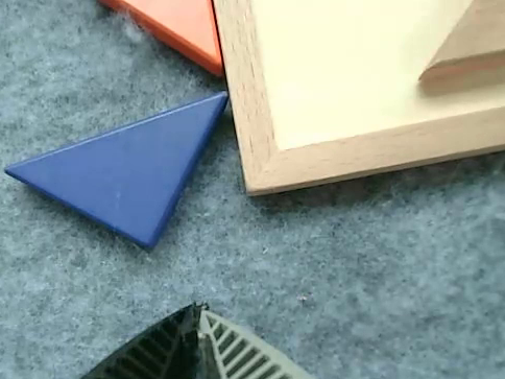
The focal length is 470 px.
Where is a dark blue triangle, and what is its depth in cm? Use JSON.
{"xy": [123, 176], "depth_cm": 12.8}
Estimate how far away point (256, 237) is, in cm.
13.4
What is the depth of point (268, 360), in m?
0.10
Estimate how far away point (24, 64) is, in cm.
14.3
